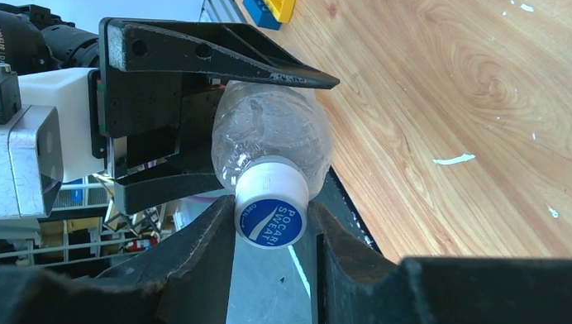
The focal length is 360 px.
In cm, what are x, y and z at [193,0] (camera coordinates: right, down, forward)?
(-18.2, -31.9, 69.8)

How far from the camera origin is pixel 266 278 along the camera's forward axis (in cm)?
51.2

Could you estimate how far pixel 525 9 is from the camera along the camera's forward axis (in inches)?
8.53

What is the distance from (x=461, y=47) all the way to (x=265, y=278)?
39.2 cm

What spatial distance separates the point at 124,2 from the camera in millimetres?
649

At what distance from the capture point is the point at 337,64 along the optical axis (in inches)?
14.54

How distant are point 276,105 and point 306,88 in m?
0.035

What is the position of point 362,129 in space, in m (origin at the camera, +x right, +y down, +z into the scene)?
(0.073, -0.031, 0.340)

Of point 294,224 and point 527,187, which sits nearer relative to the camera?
point 294,224

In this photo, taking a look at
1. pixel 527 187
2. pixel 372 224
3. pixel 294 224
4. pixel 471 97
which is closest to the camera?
pixel 294 224

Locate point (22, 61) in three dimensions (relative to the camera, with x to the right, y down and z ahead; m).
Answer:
(-0.153, -0.058, 0.203)

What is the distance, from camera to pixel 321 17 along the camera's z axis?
0.391 m

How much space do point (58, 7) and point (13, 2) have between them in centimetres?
6.2

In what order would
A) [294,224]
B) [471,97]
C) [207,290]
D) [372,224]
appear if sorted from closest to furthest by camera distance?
[207,290] < [294,224] < [471,97] < [372,224]

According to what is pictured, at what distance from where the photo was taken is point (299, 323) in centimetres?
44.0

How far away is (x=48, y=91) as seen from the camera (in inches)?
6.48

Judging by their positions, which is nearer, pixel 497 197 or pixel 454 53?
pixel 497 197

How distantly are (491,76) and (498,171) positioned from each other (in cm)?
6.4

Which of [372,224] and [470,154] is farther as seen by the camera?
[372,224]

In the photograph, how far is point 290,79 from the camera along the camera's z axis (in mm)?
201

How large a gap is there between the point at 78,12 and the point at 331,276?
73.3 centimetres

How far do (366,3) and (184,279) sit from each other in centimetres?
32.3

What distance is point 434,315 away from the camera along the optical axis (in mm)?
31
